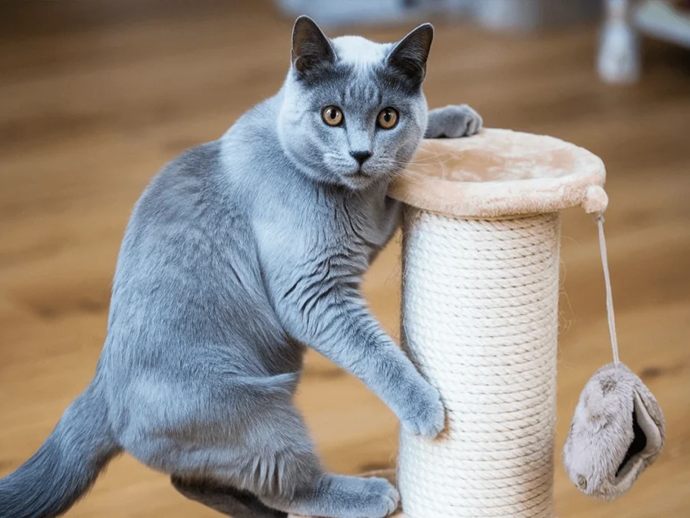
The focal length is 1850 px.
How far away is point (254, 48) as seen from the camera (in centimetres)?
712

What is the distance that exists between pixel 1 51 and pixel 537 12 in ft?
6.83

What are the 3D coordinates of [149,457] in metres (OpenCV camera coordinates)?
(-0.25, 0.25, 2.33)

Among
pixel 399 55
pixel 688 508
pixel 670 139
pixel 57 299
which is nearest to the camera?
pixel 399 55

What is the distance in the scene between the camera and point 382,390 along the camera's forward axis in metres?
2.27

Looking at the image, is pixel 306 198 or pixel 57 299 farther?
pixel 57 299

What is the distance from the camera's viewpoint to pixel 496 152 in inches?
100.0

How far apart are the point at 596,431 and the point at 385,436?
1.22m

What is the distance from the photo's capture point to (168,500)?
10.1ft

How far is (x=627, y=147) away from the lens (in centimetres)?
534

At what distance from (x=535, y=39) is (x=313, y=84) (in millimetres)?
4876

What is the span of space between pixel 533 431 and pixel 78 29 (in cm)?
550

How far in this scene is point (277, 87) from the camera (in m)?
6.25

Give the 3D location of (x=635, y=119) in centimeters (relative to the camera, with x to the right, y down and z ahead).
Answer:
(90, -43, 569)

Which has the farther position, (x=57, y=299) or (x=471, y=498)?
(x=57, y=299)

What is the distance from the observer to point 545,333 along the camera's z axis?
7.83 ft

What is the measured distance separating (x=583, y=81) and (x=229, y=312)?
409 centimetres

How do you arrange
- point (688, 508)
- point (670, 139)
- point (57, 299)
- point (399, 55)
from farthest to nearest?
point (670, 139) > point (57, 299) > point (688, 508) > point (399, 55)

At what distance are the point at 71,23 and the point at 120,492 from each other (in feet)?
16.2

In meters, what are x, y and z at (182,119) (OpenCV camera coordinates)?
(-0.52, -0.44, 5.89)

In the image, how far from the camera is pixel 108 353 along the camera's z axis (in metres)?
2.37

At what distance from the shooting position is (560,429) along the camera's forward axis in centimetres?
332

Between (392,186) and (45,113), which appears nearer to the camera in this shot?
(392,186)
